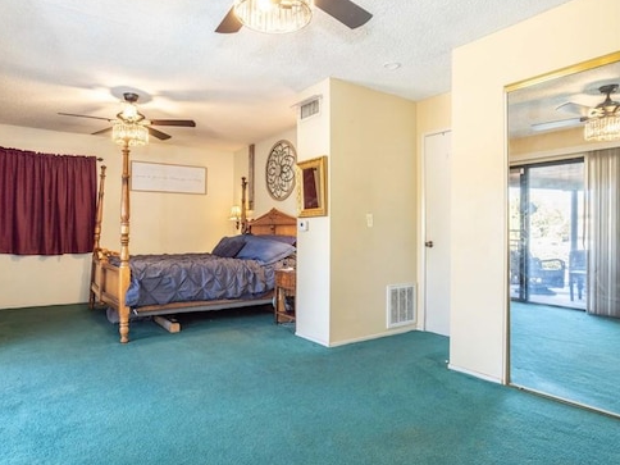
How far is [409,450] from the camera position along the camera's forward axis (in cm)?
192

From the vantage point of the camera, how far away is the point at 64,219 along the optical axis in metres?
5.41

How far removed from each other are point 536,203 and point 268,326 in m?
2.83

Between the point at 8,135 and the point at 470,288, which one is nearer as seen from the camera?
the point at 470,288

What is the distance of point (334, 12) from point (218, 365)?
8.32ft

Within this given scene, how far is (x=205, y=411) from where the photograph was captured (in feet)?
7.47

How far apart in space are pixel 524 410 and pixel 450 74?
2773 millimetres

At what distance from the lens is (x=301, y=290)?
159 inches

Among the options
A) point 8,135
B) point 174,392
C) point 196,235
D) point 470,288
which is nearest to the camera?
point 174,392

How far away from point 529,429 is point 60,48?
159 inches

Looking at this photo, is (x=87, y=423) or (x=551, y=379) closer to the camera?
(x=87, y=423)

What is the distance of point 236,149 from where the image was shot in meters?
6.69

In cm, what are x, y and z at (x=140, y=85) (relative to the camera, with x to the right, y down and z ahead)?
(-165, -143, 380)

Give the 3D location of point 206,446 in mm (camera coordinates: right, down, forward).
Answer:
(-504, 1041, 1904)

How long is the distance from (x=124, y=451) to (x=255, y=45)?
275cm

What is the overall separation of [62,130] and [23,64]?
236 cm

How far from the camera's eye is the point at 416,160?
440cm

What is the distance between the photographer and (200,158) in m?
6.63

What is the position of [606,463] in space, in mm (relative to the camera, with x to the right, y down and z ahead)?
(1350, 1055, 1875)

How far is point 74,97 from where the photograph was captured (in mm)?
4092

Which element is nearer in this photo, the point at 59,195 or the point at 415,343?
the point at 415,343

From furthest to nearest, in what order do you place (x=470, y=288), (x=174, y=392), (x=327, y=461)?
(x=470, y=288)
(x=174, y=392)
(x=327, y=461)

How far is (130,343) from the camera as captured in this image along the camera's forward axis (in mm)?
3601
